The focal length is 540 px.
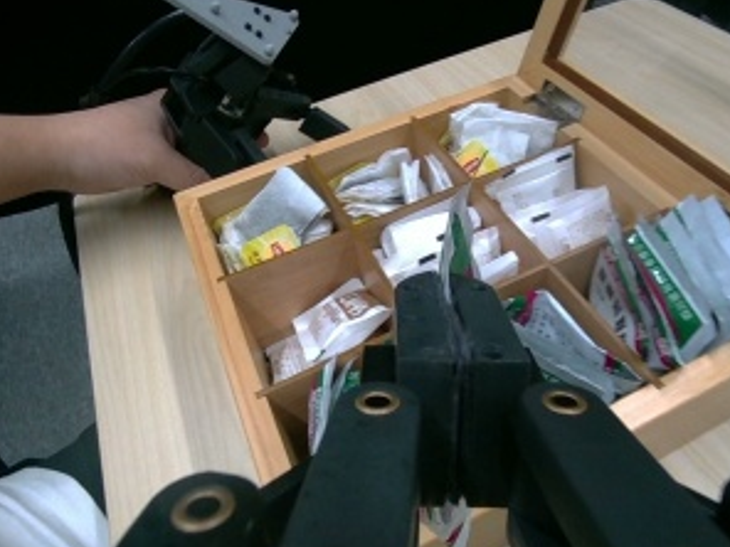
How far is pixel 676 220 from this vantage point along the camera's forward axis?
23.4cm

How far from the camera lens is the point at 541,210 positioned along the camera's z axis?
0.923ft

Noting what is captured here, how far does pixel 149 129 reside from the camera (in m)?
0.360

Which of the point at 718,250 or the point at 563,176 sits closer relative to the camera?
the point at 718,250

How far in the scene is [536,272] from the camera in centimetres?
24.0

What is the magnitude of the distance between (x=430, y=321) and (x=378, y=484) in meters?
0.038

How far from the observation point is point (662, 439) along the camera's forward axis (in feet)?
0.720

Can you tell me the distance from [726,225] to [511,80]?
0.175 metres

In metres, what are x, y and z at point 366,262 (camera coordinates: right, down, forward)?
(0.001, -0.006, 0.273)

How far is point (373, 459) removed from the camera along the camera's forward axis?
0.061 metres

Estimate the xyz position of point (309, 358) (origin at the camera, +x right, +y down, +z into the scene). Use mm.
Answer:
(-25, 39, 248)

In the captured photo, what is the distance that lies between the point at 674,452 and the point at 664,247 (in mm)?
103

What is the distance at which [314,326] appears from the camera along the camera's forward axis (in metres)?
0.284

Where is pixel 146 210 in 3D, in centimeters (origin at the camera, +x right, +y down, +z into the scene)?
(-16.9, -4.9, 42.7)

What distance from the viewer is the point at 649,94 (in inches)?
17.32

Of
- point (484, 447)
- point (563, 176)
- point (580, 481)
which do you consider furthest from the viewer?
point (563, 176)

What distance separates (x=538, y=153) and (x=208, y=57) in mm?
201

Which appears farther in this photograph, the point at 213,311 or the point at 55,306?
the point at 55,306

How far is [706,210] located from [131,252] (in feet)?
1.186

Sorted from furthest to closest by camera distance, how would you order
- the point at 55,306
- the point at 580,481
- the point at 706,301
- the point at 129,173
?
the point at 55,306 > the point at 129,173 > the point at 706,301 > the point at 580,481

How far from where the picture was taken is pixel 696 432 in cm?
24.2

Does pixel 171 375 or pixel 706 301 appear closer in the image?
pixel 706 301

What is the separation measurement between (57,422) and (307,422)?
1004 millimetres
